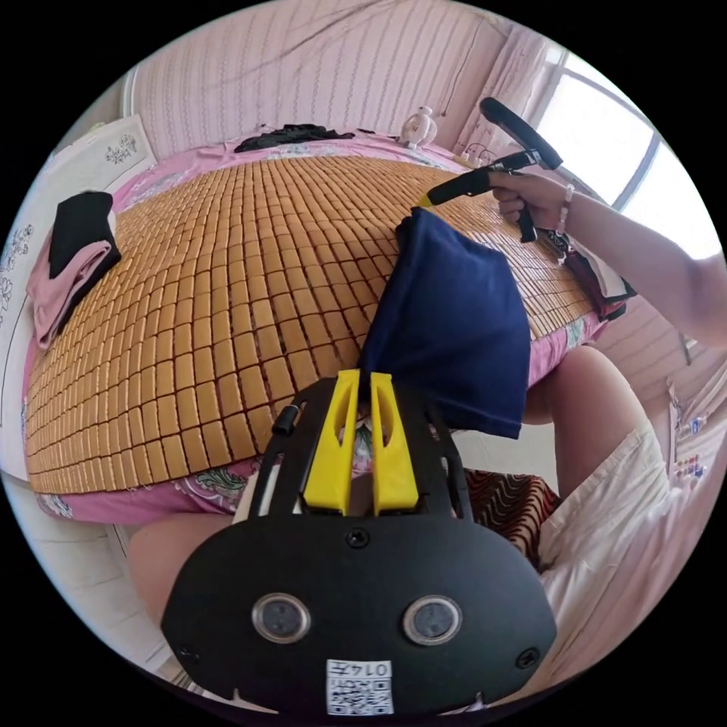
the spot at (492,208) to the spot at (304,200) dist (inches) = 31
the spot at (304,200) z distance from camera (inches) = 16
more distant: the spot at (437,545) or the spot at (492,208) = spot at (492,208)
viewer distance to the spot at (501,235) (inches) = 21
